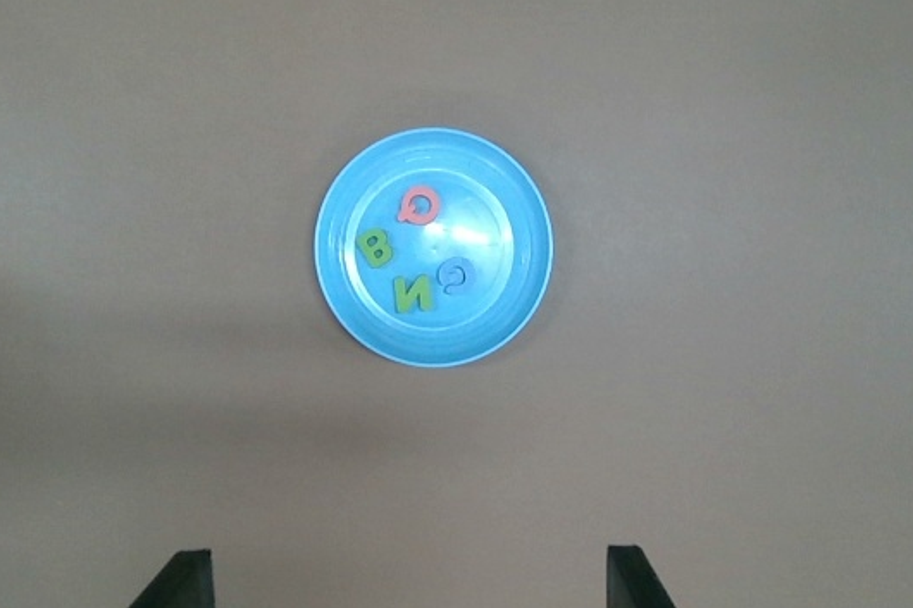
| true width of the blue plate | 8 in |
